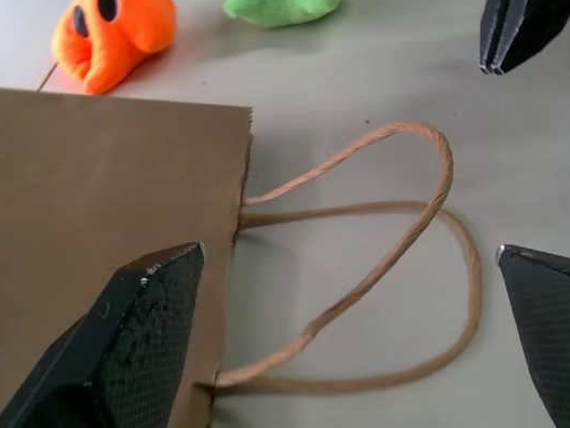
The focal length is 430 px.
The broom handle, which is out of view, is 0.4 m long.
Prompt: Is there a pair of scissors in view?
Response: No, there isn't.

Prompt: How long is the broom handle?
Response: 0.4 m

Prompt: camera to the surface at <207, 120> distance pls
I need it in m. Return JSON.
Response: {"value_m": 0.208}

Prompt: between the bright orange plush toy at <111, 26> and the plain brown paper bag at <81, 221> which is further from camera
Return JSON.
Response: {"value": "bright orange plush toy"}

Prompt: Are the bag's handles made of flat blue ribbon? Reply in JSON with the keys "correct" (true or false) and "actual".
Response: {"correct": false, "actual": "twisted brown cord"}

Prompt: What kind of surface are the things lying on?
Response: A smooth, pale grey surface

